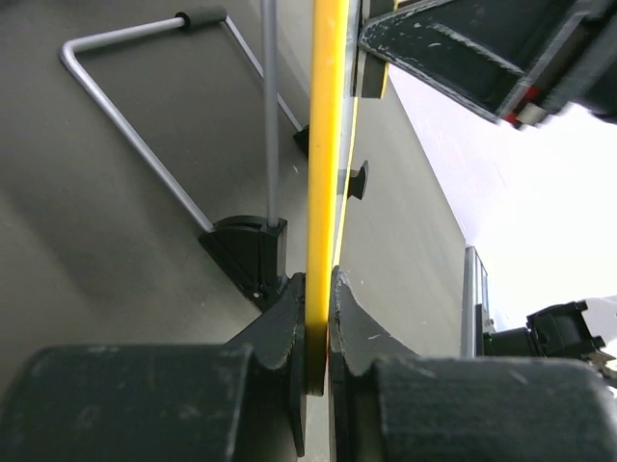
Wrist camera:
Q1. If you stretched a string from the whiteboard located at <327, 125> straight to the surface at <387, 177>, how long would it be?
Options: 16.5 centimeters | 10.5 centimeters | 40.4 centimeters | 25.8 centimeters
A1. 40.4 centimeters

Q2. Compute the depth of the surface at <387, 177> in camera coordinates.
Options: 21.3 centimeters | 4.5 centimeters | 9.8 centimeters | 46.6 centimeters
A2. 46.6 centimeters

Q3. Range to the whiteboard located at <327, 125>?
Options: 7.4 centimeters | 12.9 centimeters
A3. 7.4 centimeters

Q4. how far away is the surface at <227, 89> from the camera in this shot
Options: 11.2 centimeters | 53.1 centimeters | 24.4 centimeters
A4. 24.4 centimeters

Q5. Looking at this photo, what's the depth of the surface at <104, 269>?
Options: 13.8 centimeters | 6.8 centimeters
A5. 13.8 centimeters

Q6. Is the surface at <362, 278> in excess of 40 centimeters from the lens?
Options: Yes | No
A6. No

